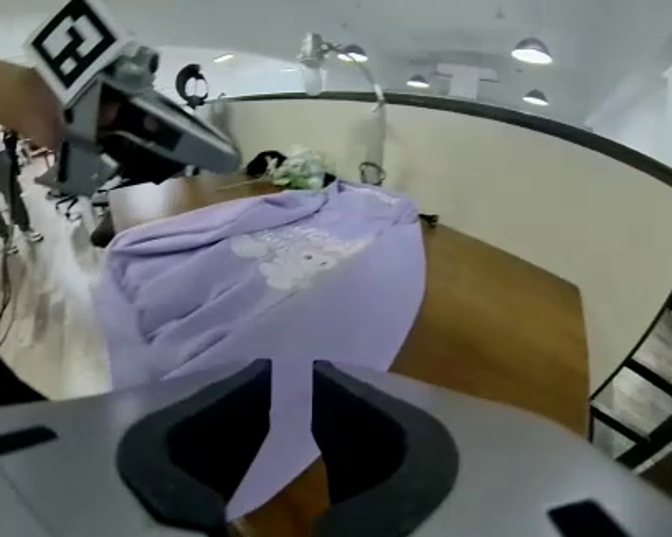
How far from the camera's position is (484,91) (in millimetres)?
4470

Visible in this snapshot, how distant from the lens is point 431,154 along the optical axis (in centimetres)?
53.3

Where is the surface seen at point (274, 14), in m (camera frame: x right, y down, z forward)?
(-0.860, -4.279, 2.871)

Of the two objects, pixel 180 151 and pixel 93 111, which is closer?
pixel 93 111

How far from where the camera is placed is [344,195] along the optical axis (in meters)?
0.501

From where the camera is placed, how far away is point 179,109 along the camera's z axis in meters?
0.177

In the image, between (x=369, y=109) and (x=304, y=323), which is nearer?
(x=304, y=323)

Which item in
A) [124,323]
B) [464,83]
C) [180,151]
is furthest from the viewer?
[464,83]

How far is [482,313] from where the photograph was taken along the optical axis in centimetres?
32.2

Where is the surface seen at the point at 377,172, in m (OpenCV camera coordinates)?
(0.091, -0.200, 0.506)

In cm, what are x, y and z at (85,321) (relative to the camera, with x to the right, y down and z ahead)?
(-127.6, 32.0, 90.3)

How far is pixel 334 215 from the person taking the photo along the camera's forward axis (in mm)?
481

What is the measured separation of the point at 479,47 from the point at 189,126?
5.946m

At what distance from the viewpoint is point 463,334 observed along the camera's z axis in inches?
11.19

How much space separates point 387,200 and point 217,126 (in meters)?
1.155

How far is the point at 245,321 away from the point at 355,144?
0.592 metres

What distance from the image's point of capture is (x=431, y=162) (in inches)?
21.27

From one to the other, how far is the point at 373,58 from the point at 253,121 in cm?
505.3

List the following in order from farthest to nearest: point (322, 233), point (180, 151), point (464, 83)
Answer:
point (464, 83), point (322, 233), point (180, 151)

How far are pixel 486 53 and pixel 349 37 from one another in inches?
107.62

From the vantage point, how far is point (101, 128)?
0.113 meters

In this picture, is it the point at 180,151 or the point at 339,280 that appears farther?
the point at 339,280

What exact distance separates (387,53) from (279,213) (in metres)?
5.748
